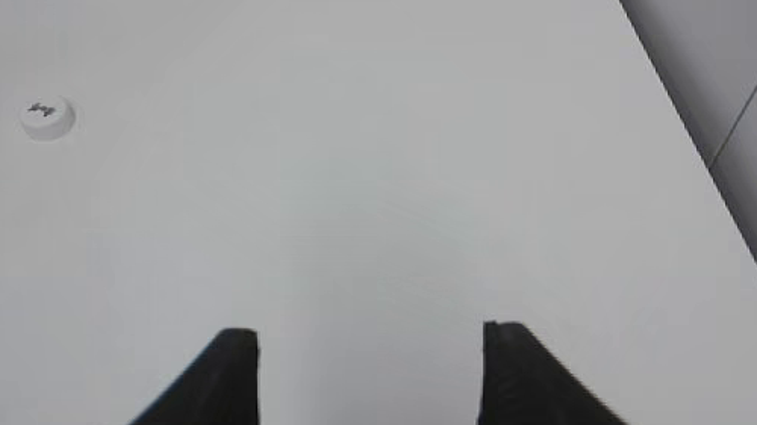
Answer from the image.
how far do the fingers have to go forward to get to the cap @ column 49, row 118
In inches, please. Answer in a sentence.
The fingertips would draw level with the cap @ column 49, row 118 after a forward move of 13.2 inches.
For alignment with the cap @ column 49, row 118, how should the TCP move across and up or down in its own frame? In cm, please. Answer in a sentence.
Move the gripper 18.6 centimeters to the left and 5.3 centimeters down.
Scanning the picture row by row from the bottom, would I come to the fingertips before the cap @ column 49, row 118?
Yes.
